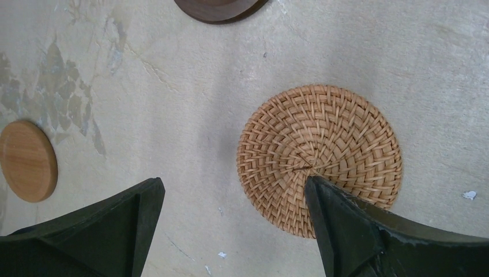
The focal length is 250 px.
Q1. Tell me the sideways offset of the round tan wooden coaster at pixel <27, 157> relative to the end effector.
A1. left 227 millimetres

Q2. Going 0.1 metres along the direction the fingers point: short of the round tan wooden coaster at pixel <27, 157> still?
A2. no

